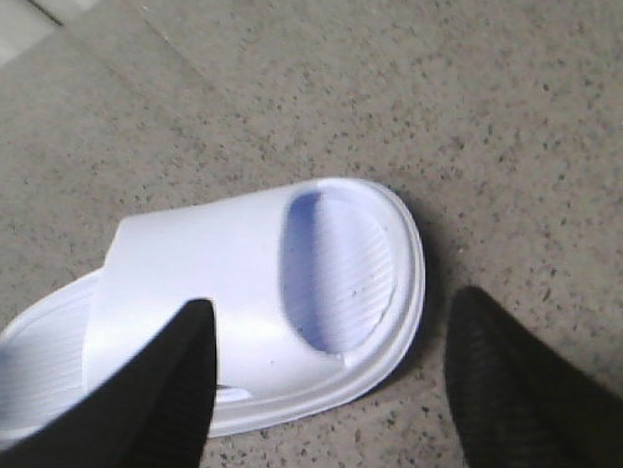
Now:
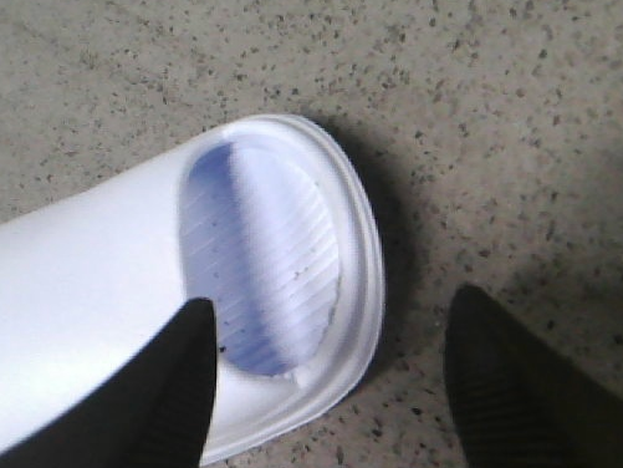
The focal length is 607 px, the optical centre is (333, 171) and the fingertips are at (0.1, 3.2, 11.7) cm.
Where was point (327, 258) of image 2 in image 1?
[383, 281]
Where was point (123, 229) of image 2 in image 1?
[236, 233]
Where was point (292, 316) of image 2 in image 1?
[345, 322]
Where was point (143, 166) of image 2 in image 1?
[253, 194]
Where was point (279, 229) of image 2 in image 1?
[345, 260]
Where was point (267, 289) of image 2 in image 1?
[328, 301]
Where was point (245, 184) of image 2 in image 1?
[324, 225]
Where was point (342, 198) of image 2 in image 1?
[404, 240]
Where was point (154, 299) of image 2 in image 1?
[252, 289]
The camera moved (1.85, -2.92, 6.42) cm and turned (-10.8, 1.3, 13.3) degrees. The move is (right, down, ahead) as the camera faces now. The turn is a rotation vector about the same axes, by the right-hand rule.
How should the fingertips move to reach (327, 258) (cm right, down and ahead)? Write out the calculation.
In image 1: (383, 281)
Lens distortion: small
With the camera's turn undone = (383, 281) rotated by (10.8, -1.3, -13.3) degrees = (379, 154)
Disparity in y = 154 - 258 = -104 px
Pixels from centre = 154 - 171 = -17 px
Depth = (focal length * move down - pixels from centre * move ahead) / disparity = (607 * (-2.92) - (-17) * 6.42) / (-104) = (-1772.44 - (-109.14)) / (-104) = -1663.3 / (-104) = 16.0 cm
Right of the camera = (x - centre x) * depth / focal length = (327 - 333) * 16.0 / 607 = -0.2 cm
Down from the camera = (y - centre y) * depth / focal length = (258 - 171) * 16.0 / 607 = 2.3 cm
From the fingertips = (right, down, depth) - fingertips = (-0.2, 2.3, 16.0) - (0.1, 3.2, 11.7) = (-0.3, -0.9, 4.3) cm
Between the fingers? no
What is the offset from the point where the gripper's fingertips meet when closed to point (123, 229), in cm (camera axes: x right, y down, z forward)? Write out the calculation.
In image 1: (236, 233)
Lens distortion: small
With the camera's turn undone = (236, 233) rotated by (10.8, -1.3, -13.3) degrees = (226, 142)
Disparity in x = 226 - 123 = 103 px
Pixels from centre = 226 - 333 = -107 px
Depth = (focal length * move right - pixels from centre * move ahead) / disparity = (607 * 1.85 - (-107) * 6.42) / 103 = (1122.95 - (-686.94)) / 103 = 1809.89 / 103 = 17.6 cm
Right of the camera = (x - centre x) * depth / focal length = (123 - 333) * 17.6 / 607 = -6.1 cm
Down from the camera = (y - centre y) * depth / focal length = (229 - 171) * 17.6 / 607 = 1.7 cm
From the fingertips = (right, down, depth) - fingertips = (-6.1, 1.7, 17.6) - (0.1, 3.2, 11.7) = (-6.2, -1.5, 5.9) cm
Between the fingers? no
